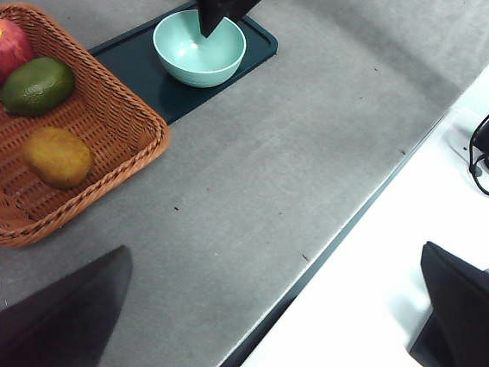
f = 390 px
Query: Tell me whether the green fruit or the yellowish fruit is closer to the end effector's fingertips.
Result: yellowish fruit
